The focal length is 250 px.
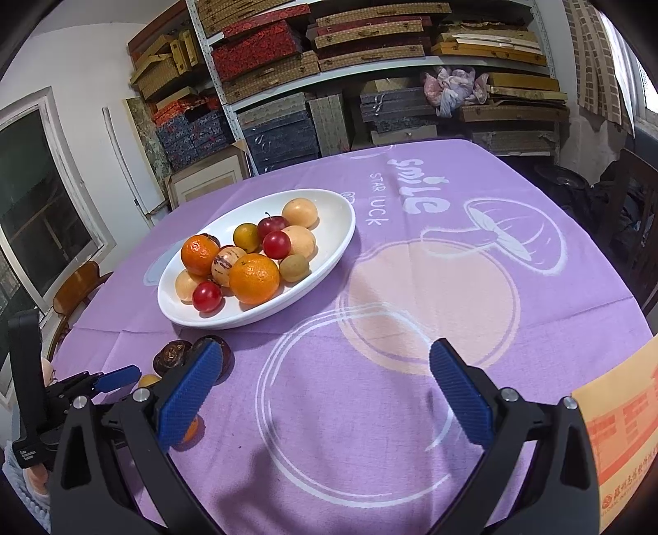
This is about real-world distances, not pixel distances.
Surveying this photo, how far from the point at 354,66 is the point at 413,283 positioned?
1.228 m

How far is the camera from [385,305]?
8.05 inches

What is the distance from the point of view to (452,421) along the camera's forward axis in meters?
0.118

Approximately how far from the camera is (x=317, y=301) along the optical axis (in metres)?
0.230

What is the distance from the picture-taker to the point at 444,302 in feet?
0.621

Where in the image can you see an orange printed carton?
(617, 432)

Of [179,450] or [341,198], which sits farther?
[341,198]

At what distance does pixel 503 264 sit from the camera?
0.197 meters

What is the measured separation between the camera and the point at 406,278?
222mm

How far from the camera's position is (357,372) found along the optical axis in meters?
0.166

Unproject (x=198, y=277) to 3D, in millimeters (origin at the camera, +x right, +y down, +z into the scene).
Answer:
(-144, 7, 261)

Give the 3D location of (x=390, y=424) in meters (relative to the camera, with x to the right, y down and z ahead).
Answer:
(0.040, 0.094, 0.130)

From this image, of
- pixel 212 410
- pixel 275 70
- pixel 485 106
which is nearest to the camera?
pixel 212 410

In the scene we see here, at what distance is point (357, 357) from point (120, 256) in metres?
1.530

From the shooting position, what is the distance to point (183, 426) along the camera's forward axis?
0.067m

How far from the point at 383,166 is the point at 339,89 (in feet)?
3.353

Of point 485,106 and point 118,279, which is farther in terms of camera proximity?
point 485,106

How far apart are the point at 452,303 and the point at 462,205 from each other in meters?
0.172
